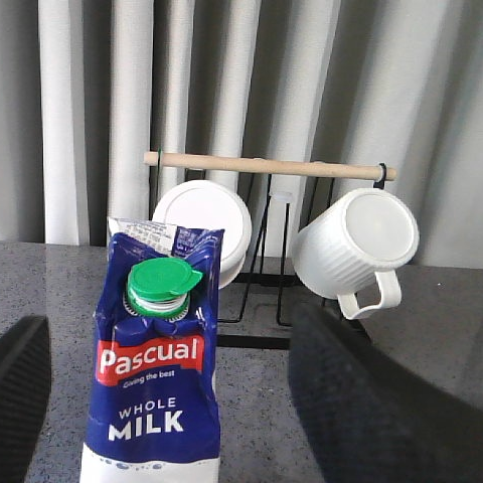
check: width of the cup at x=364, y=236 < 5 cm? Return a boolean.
False
